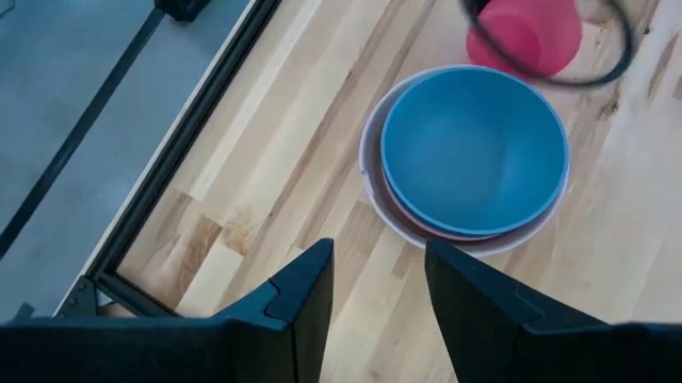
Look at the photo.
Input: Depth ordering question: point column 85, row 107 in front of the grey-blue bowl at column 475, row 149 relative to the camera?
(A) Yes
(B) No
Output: B
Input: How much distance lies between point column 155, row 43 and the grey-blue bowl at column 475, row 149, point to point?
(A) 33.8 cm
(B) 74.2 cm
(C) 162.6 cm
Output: C
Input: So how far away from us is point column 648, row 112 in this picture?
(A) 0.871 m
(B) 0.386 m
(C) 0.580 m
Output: B
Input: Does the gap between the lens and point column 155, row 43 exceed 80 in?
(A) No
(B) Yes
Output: A
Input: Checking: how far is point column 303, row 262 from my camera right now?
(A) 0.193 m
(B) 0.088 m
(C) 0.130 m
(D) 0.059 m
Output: B
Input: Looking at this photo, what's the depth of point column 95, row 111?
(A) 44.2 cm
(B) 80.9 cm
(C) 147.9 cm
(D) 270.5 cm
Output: C
